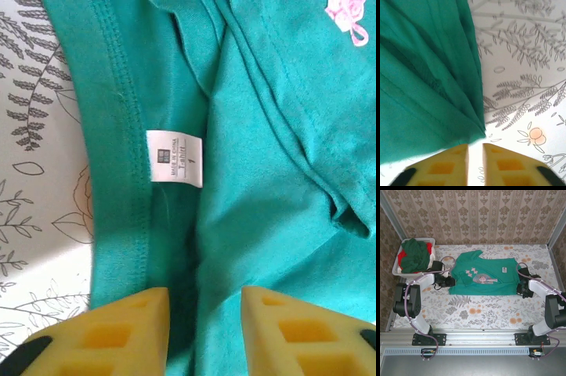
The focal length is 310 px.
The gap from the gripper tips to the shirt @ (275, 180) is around 2.5 inches.
